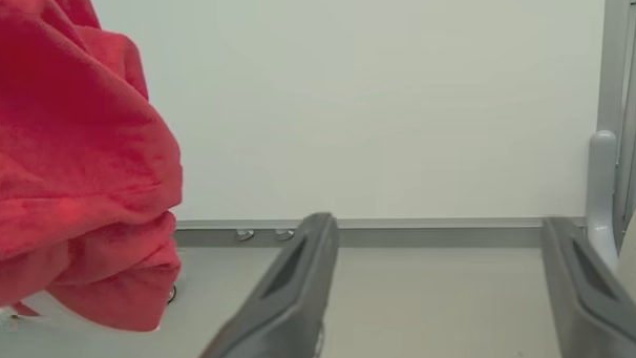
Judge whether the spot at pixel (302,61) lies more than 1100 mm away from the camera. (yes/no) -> no
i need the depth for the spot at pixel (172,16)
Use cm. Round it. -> approx. 83 cm
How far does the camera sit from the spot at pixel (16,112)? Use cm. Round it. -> approx. 17 cm
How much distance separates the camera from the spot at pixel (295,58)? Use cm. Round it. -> approx. 81 cm
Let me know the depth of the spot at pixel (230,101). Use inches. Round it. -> approx. 35 in
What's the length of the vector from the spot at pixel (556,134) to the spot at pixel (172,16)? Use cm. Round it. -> approx. 61 cm
